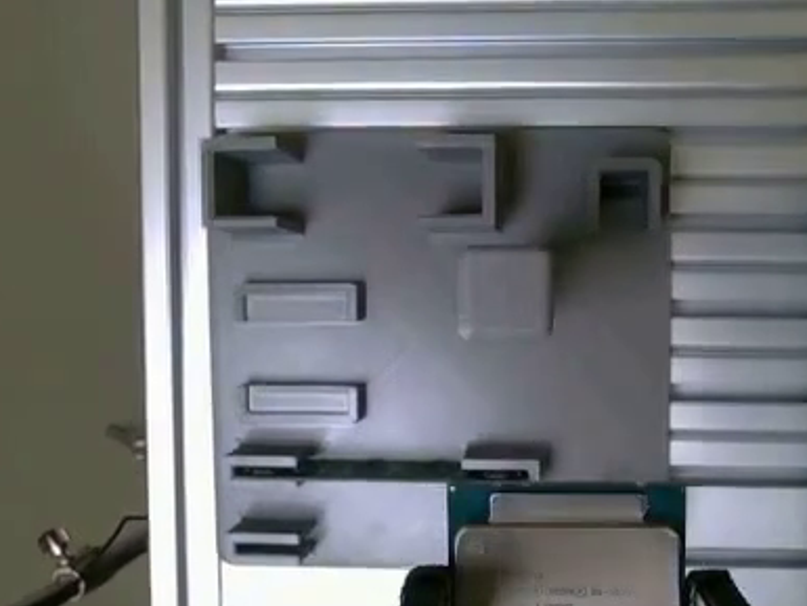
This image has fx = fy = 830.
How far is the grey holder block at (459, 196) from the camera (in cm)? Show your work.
True span ≈ 4.0 cm
Endpoints: (456, 134), (462, 232)
Span in the image = √((462 - 456)² + (232 - 134)²) = 98 px
Distance from the camera = focal length × true span / span in the image = 830 × 4.0 / 98 = 33.9 cm
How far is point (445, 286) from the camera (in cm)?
37.9
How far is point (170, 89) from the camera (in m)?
0.390
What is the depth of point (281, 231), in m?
0.363
